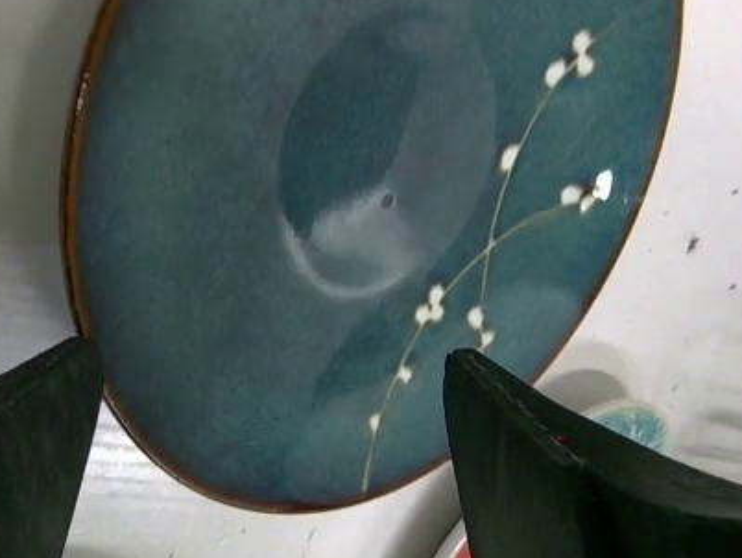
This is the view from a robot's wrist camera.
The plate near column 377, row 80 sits 9.0 cm from the gripper's fingertips.
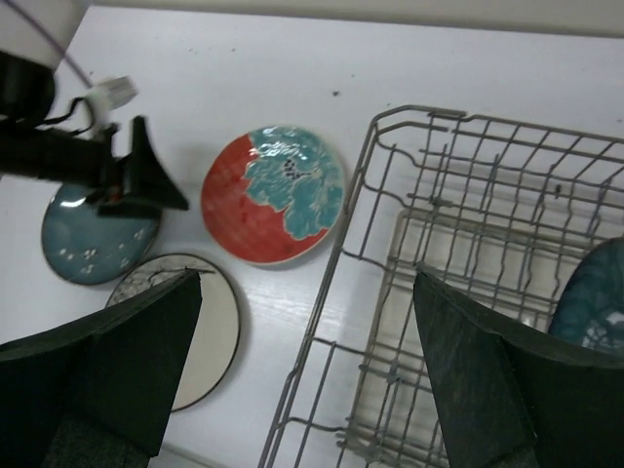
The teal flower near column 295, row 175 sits 43.1 cm from the gripper's fingertips.
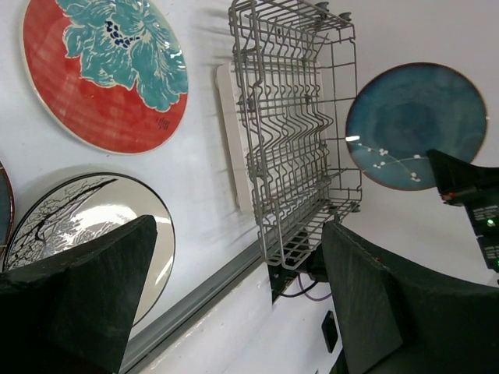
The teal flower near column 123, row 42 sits 36.0 cm from the gripper's fingertips.
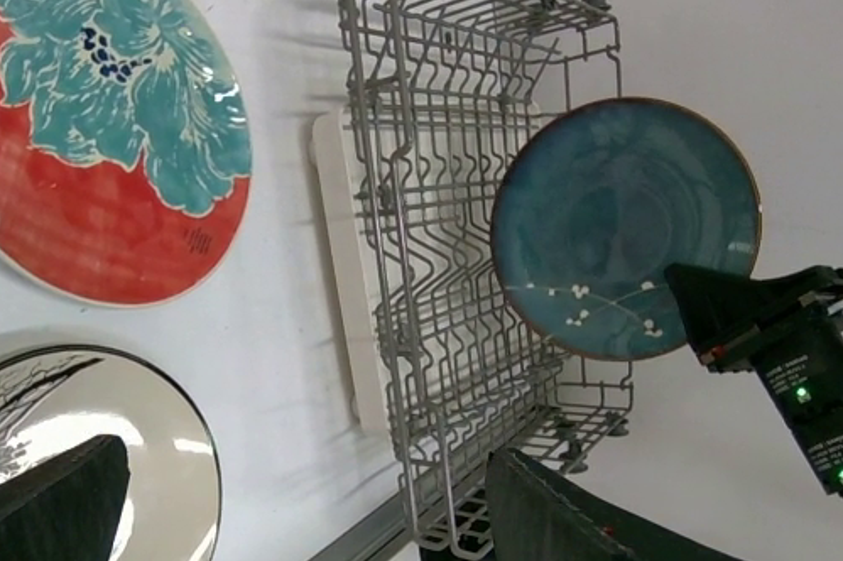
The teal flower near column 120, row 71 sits 35.7 cm from the gripper's fingertips.
